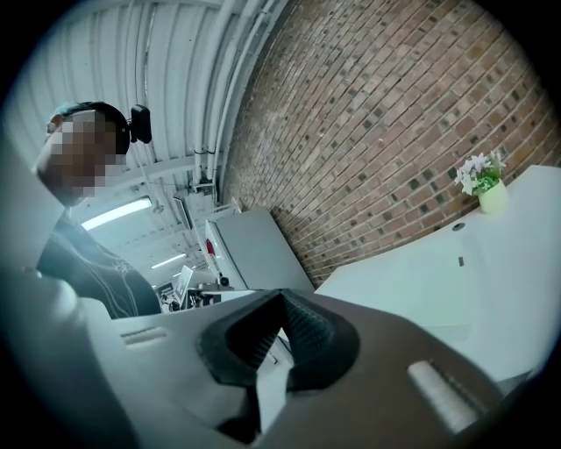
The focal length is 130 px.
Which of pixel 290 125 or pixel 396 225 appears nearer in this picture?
pixel 396 225

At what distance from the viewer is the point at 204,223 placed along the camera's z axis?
4.778ft

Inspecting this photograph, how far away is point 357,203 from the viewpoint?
0.663 metres

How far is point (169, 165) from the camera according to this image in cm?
145.6

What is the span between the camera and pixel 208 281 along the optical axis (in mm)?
219

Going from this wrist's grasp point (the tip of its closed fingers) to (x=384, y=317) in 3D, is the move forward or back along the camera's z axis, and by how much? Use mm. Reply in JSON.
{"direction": "back", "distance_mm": 55}

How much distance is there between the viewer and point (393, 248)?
570 mm

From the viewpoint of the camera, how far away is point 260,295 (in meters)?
0.095

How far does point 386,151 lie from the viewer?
0.466 metres

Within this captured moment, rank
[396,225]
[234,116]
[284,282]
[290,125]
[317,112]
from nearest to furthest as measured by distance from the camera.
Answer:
1. [396,225]
2. [317,112]
3. [290,125]
4. [284,282]
5. [234,116]

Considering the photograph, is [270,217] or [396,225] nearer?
[396,225]

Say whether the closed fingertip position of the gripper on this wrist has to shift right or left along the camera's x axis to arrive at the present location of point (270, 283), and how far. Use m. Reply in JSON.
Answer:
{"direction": "left", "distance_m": 0.065}

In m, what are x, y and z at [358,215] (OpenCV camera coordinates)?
(0.436, -0.044, 0.680)

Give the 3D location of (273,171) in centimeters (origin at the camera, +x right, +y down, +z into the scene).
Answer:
(-5.5, -44.3, 109.0)

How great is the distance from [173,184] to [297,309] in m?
2.693

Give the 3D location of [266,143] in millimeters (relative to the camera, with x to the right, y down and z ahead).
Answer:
(-115, -688, 1038)

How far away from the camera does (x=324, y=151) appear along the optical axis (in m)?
0.700

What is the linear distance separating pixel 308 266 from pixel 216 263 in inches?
34.81

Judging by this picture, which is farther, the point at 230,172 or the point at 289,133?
the point at 230,172

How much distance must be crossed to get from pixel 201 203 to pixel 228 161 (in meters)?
1.105

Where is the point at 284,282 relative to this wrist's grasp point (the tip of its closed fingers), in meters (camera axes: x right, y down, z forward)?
(0.039, 0.409, 0.867)

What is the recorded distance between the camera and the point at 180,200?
75.73 inches

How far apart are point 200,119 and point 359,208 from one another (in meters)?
1.581

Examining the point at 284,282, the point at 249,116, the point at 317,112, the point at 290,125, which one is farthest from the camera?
the point at 249,116

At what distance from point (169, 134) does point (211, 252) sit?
63.65 inches

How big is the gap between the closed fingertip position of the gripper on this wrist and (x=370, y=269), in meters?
0.678

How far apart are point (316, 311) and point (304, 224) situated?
97.2 centimetres
